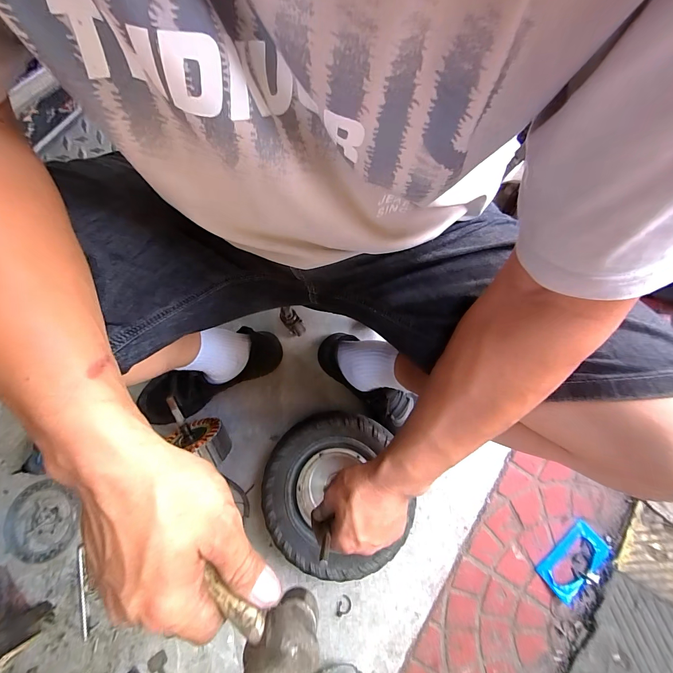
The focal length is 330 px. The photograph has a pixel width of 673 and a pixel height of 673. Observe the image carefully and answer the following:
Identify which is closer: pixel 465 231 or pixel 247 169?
pixel 247 169

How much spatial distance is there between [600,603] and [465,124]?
2.702 ft

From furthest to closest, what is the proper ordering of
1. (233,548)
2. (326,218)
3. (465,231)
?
(465,231), (326,218), (233,548)

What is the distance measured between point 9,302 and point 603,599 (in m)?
0.92

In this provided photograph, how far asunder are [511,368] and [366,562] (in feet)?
1.38

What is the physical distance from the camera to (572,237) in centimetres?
18.5

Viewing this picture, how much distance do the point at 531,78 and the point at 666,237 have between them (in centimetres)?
10.8

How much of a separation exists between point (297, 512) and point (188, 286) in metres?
0.41

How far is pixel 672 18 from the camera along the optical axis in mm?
122

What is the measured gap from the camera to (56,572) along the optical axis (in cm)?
58.6

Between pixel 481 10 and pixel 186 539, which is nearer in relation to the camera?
pixel 481 10

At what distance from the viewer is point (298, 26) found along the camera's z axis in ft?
0.48

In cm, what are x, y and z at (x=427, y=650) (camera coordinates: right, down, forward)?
(15.4, 52.8, 55.6)

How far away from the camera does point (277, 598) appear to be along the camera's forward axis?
21.8 centimetres

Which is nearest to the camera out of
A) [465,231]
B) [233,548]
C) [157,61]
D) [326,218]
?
[157,61]

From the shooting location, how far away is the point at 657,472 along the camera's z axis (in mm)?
245

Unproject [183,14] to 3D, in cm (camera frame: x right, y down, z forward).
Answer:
(-6.6, -14.0, 14.3)

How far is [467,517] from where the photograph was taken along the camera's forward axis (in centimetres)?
60.4

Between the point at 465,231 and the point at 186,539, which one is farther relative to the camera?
the point at 465,231

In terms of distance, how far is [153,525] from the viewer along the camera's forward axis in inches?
7.26

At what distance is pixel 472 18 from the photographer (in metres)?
0.14

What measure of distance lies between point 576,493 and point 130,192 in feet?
2.78

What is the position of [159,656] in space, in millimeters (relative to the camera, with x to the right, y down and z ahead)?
(-296, 535, 552)
